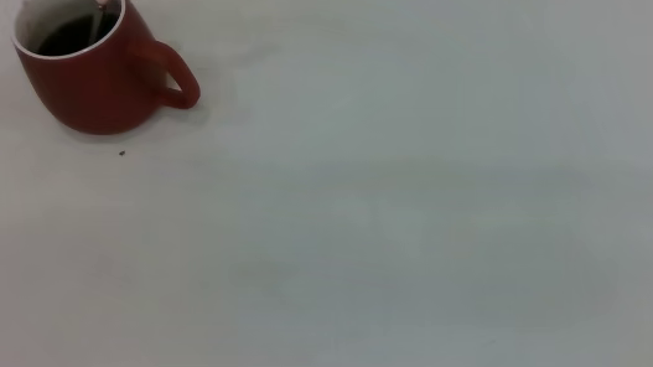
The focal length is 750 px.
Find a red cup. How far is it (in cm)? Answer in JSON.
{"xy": [93, 86], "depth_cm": 53.2}
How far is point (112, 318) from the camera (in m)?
0.506
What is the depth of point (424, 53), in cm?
61.7
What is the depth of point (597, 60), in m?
0.612
